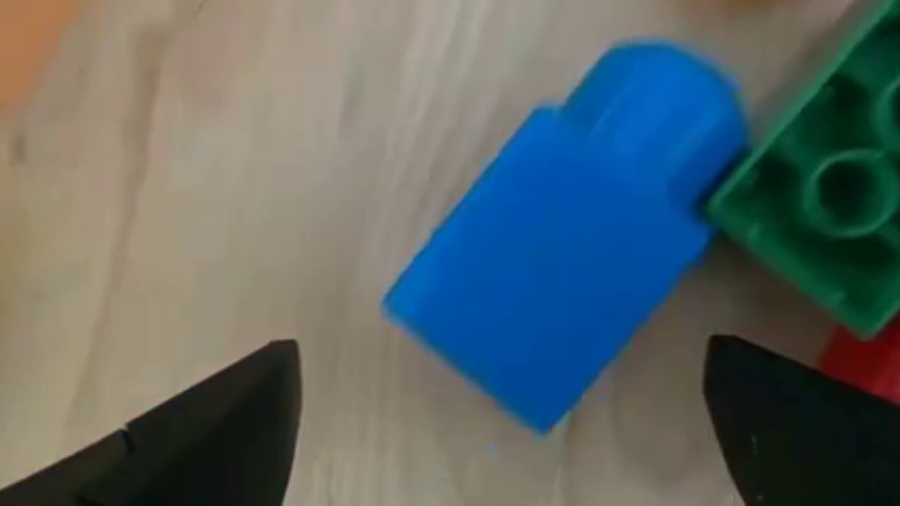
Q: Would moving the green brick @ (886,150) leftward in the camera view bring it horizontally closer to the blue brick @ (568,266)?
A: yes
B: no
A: A
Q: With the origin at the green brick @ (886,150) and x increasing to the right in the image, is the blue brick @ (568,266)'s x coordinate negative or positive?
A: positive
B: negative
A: B
